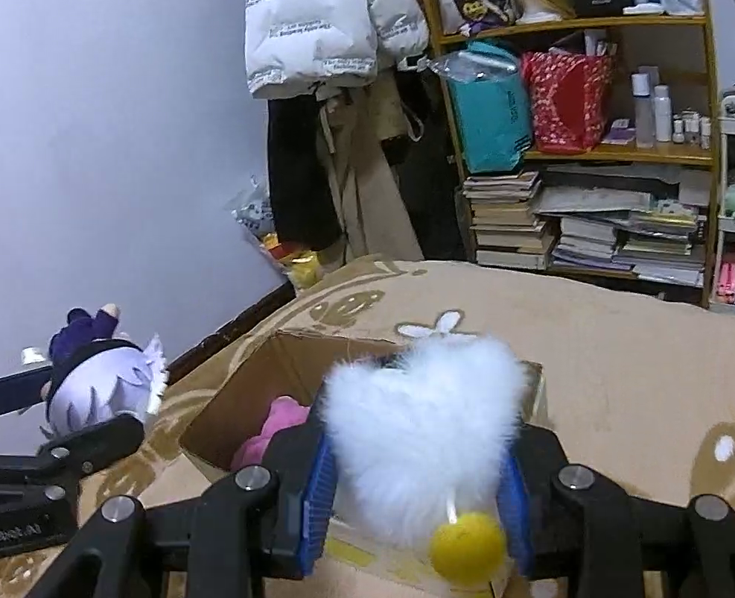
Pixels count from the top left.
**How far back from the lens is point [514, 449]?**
87 mm.

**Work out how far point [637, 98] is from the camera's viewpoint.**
872 mm.

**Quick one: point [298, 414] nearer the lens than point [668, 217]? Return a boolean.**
True

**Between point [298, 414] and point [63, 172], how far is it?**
1060 mm.

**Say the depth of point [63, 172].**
985 mm.

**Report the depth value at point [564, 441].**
356 mm.

